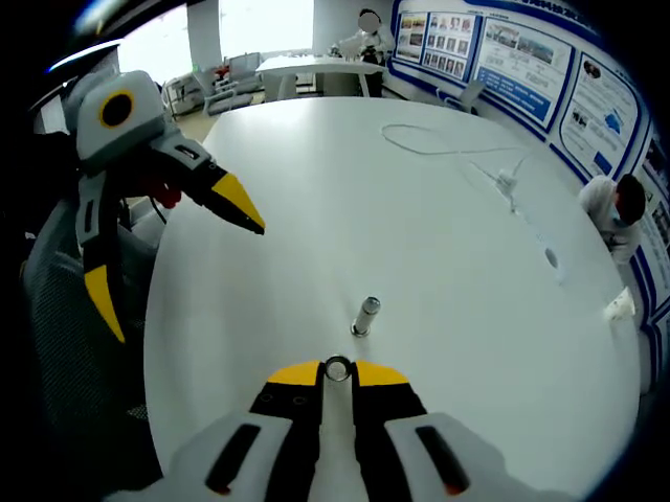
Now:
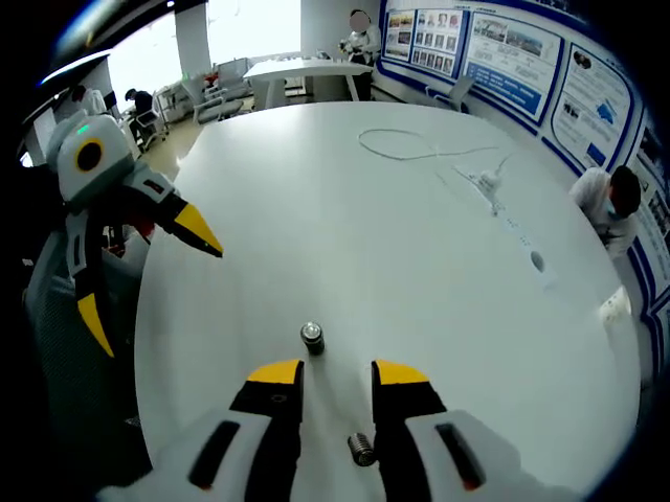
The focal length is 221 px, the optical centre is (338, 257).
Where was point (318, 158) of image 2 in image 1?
[342, 148]
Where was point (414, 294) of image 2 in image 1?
[444, 283]
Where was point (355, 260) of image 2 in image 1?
[386, 248]
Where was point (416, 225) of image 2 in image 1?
[442, 217]
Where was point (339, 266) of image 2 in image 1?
[370, 252]
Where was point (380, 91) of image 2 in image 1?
[390, 92]
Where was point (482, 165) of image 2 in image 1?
[500, 164]
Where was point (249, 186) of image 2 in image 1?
[272, 171]
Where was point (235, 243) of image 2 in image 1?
hidden
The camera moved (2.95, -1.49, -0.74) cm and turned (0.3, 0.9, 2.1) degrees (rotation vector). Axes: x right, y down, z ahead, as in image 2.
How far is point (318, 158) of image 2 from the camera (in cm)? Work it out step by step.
Match in image 1: (342, 148)
Lens distortion: too large to triangulate
Estimated depth ≈ 37.0 cm
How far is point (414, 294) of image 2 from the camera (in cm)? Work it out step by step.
Match in image 1: (444, 283)
Lens distortion: too large to triangulate
Estimated depth ≈ 22.6 cm
